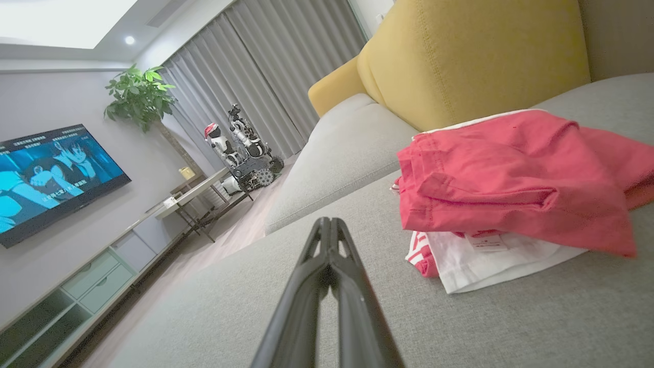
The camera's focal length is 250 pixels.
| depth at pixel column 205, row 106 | 365 cm |
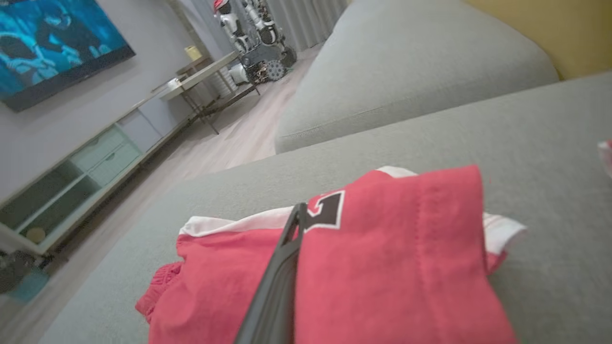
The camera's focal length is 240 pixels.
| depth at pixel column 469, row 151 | 21 cm |
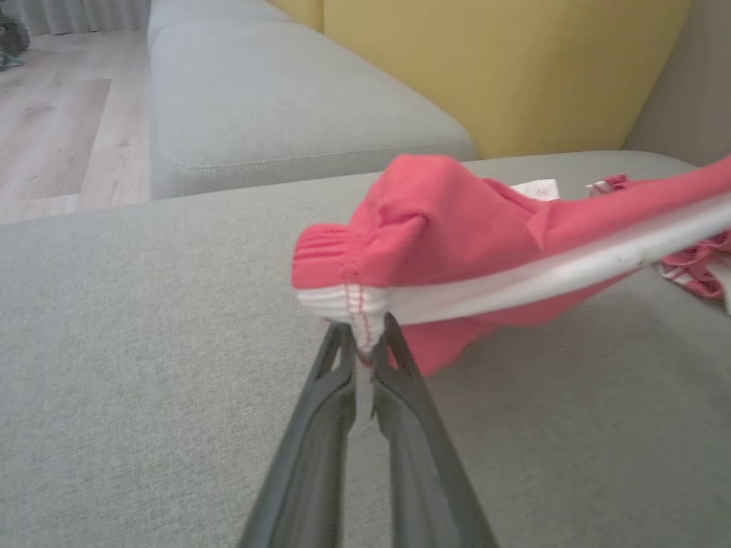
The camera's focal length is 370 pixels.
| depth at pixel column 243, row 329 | 25 cm |
